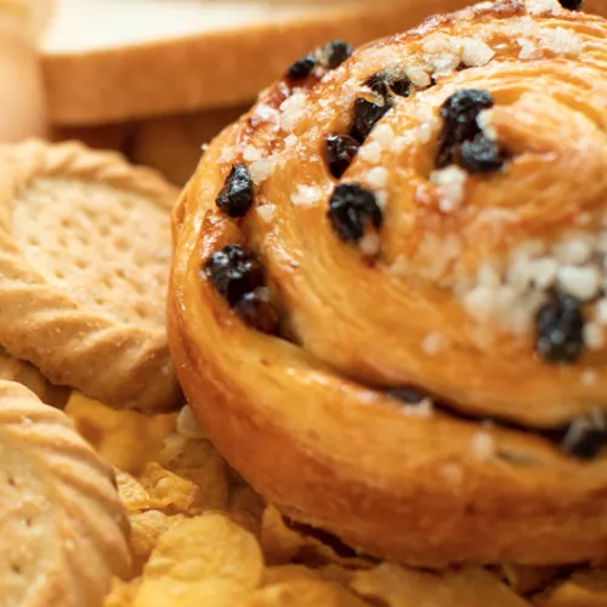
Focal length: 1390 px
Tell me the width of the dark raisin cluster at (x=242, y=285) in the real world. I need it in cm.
0.7 cm
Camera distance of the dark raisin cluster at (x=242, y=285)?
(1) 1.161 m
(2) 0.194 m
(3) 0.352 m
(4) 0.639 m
2
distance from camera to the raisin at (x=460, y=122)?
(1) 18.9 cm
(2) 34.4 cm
1
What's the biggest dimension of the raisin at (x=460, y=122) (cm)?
1.2 cm
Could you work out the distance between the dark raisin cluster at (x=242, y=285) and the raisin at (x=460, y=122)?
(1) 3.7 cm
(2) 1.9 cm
1
